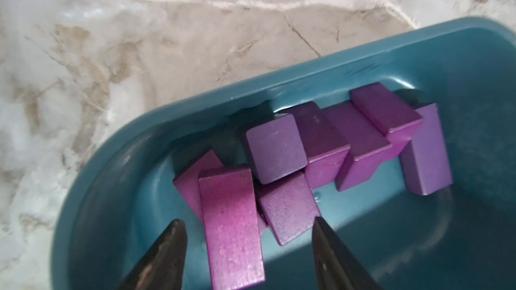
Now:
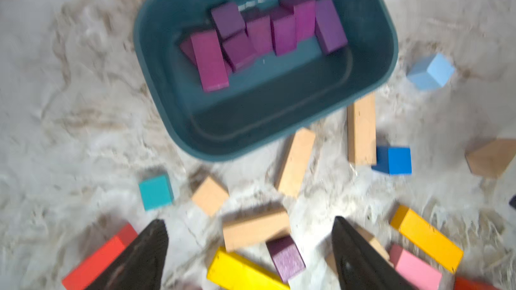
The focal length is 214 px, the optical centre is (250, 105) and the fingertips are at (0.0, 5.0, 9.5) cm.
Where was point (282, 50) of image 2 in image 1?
[349, 187]
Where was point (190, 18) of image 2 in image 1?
[200, 122]
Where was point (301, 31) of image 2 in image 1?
[384, 158]
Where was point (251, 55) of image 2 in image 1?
[309, 218]
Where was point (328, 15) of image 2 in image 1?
[431, 138]
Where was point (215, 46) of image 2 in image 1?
[248, 205]
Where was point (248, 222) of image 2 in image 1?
out of view
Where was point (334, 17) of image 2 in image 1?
[438, 140]
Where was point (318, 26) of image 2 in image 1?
[411, 151]
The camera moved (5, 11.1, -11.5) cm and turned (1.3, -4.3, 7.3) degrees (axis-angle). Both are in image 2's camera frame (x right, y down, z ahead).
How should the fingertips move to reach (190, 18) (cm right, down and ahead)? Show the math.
Match in image 1: (200, 122)
Lens distortion: small
With the camera's turn undone = (200, 122) rotated by (-1.3, 4.3, -7.3) degrees = (219, 132)
Parallax in y = 132 - 18 = 114 px
Pixels from centre = 132 - 105 = 27 px
Depth = (focal length * move down - pixels from centre * move ahead) / parallax = (214 * 11.1 - 27 * (-11.5)) / 114 = (2375.4 - (-310.5)) / 114 = 2685.9 / 114 = 23.6 cm
Right of the camera: about -6.6 cm
Down from the camera: about -9.1 cm
From the fingertips = (right, down, depth) - fingertips = (-6.6, -9.1, 23.6) - (0.0, 5.0, 9.5) = (-6.6, -14.1, 14.1) cm
Between the fingers? no
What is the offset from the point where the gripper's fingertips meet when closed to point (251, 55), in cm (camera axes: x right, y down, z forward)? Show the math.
Match in image 1: (309, 218)
Lens distortion: small
With the camera's turn undone = (309, 218) rotated by (-1.3, 4.3, -7.3) degrees = (342, 218)
Parallax in y = 218 - 55 = 163 px
Pixels from centre = 218 - 105 = 113 px
Depth = (focal length * move down - pixels from centre * move ahead) / parallax = (214 * 11.1 - 113 * (-11.5)) / 163 = (2375.4 - (-1299.5)) / 163 = 3674.9 / 163 = 22.5 cm
Right of the camera: about 0.1 cm
Down from the camera: about -4.9 cm
From the fingertips = (right, down, depth) - fingertips = (0.1, -4.9, 22.5) - (0.0, 5.0, 9.5) = (0.1, -9.9, 13.0) cm
Between the fingers? no
